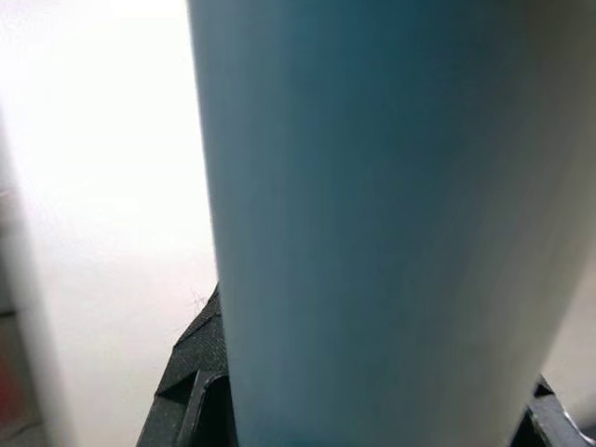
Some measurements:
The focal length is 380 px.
depth of the blue leg seen at (373, 224) ... 1.9 inches
distance between the blue leg seen at (373, 224) and the point at (412, 123) ... 0.5 inches
camera range to the point at (370, 392) ... 2.2 inches
the point at (412, 123) depth value ... 1.7 inches
nearer item, the point at (312, 89) vs the point at (211, 352) ... the point at (312, 89)
the point at (211, 352) to the point at (408, 357) straight line ... 1.4 inches
depth reading for the point at (449, 296) ... 2.0 inches
